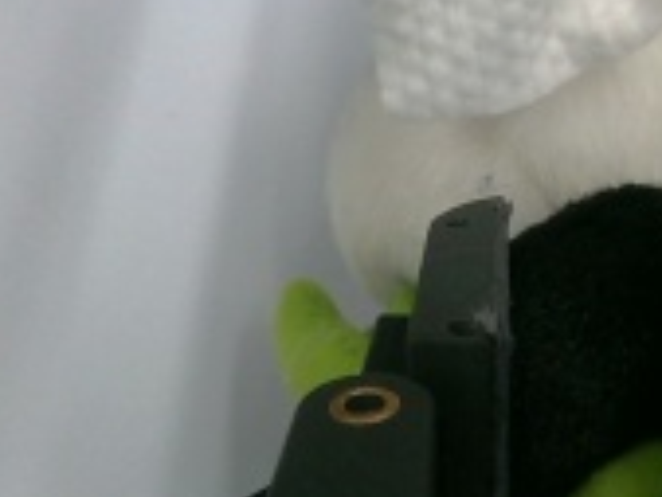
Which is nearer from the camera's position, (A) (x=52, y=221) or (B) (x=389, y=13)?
(B) (x=389, y=13)

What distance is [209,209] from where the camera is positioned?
9.93 inches

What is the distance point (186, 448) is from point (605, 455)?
0.16m

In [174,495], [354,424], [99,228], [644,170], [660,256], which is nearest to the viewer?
[354,424]

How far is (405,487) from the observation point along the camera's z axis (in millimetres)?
62

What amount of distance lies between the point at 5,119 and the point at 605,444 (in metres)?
0.23

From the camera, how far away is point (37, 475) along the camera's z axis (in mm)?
226

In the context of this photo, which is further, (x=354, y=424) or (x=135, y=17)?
(x=135, y=17)

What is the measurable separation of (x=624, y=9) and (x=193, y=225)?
6.27 inches

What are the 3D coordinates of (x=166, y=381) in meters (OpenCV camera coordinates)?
(-0.040, 0.034, 0.234)

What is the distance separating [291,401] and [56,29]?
0.14 meters

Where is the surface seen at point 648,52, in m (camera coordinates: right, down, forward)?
(0.047, -0.029, 0.119)

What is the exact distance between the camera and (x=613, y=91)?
12.2 centimetres

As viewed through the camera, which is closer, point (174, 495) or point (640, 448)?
point (640, 448)

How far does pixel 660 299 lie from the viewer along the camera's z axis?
91mm

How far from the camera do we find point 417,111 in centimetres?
12.6

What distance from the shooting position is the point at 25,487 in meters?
0.23

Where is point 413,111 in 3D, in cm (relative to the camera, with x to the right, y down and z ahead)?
(1.2, -2.0, 12.6)

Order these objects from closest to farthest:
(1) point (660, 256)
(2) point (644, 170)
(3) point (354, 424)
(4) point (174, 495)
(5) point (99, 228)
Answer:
(3) point (354, 424) < (1) point (660, 256) < (2) point (644, 170) < (4) point (174, 495) < (5) point (99, 228)

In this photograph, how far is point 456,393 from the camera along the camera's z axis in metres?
0.07

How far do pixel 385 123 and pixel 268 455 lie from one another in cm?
11.8

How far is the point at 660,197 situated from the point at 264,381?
143mm

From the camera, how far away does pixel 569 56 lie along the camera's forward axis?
0.12m
